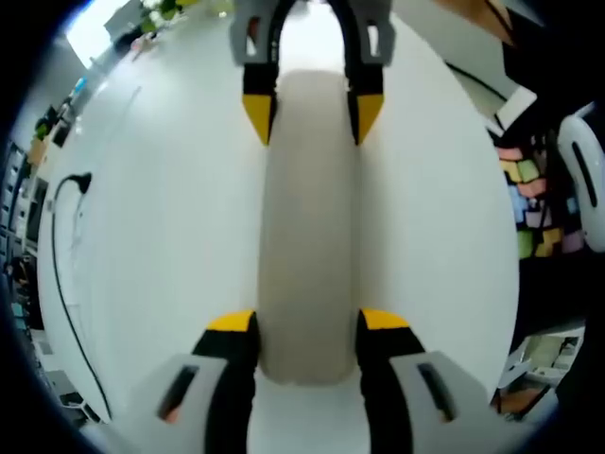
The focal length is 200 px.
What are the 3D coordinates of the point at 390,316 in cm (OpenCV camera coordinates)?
(4.3, 4.8, 8.9)

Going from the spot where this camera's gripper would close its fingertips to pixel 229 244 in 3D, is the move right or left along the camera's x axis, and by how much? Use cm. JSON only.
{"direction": "left", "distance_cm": 5.5}

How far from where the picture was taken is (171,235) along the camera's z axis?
13.5 centimetres

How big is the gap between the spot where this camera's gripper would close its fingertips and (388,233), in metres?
0.07

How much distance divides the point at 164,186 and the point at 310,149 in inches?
5.42

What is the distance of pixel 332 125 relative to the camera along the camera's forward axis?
121mm

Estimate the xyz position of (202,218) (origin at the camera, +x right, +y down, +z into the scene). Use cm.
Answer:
(-8.2, -0.5, 13.8)

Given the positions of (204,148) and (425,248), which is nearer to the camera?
(425,248)

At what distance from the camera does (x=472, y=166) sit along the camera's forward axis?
0.494ft

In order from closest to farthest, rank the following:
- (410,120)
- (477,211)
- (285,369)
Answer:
(285,369) < (477,211) < (410,120)

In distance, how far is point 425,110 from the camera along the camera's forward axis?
6.57 inches

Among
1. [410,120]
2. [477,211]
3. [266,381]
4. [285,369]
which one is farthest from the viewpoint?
[410,120]

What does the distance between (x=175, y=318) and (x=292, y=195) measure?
0.13m

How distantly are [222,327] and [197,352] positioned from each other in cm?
2.2

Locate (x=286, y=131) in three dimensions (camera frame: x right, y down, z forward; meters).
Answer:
(-0.015, -0.061, 0.120)

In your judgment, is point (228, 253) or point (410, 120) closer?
point (228, 253)

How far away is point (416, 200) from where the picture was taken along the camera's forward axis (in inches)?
5.54

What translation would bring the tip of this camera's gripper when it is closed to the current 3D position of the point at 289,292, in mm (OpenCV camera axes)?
(-7, -15, -28)

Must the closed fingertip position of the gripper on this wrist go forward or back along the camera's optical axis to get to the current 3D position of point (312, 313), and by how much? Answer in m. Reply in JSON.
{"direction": "back", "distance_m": 0.031}

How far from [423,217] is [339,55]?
23.0cm

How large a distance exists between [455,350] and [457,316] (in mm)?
34

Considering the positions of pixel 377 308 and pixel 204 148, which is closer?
pixel 377 308

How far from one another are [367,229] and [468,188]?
12.0 cm

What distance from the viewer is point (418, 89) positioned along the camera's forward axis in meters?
0.18

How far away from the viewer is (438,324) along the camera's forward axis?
4.61 inches

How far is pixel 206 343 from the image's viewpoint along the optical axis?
6.5 centimetres

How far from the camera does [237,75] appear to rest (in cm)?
18.1
